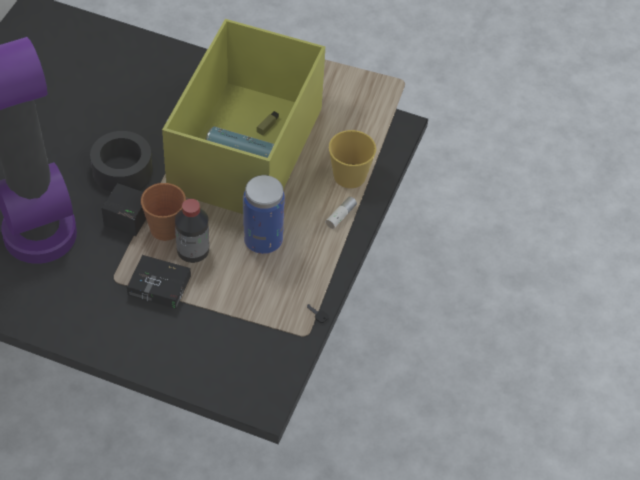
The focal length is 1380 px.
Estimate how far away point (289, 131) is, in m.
2.471
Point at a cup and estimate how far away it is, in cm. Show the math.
Position in the image: (162, 209)
Edges: (153, 236), (167, 183)
Size in pixels = √((167 − 153)² + (236 − 183)²) = 55 px
Real size ≈ 9.7 cm
Depth = focal length × real size ÷ size in pixels = 1380 × 9.7 ÷ 55 = 243.4 cm
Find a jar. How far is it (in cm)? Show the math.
Position in the image: (263, 214)
Edges: (244, 214), (283, 214)
Size in pixels = 283 − 244 = 39 px
Real size ≈ 6.8 cm
Depth = focal length × real size ÷ size in pixels = 1380 × 6.8 ÷ 39 = 240.6 cm
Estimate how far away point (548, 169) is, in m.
3.525
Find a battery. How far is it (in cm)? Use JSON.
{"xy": [341, 212], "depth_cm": 251.4}
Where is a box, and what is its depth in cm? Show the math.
Position in the image: (124, 210)
Edges: (118, 230), (132, 188)
Size in pixels = √((132 − 118)² + (230 − 188)²) = 44 px
Real size ≈ 7.9 cm
Depth = focal length × real size ÷ size in pixels = 1380 × 7.9 ÷ 44 = 247.8 cm
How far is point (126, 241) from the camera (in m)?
2.482
